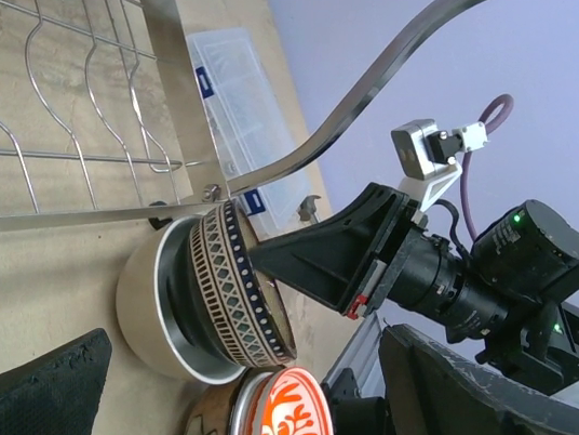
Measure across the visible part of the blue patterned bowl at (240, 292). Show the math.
Actual size ≈ 10.0 cm
Edges: (208, 213), (268, 365)
Apparent size = √((268 − 208)² + (365 − 213)²) = 163 px
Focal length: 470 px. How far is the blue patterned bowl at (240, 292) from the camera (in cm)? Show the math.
Distance from the camera = focal length × actual size / apparent size = 470 × 10.0 / 163 = 28.8 cm
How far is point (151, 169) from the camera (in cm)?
38.5
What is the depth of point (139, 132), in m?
0.382
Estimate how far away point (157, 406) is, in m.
0.330
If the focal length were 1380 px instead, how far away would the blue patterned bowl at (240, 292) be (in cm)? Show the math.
Distance from the camera = focal length × actual size / apparent size = 1380 × 10.0 / 163 = 84.7 cm
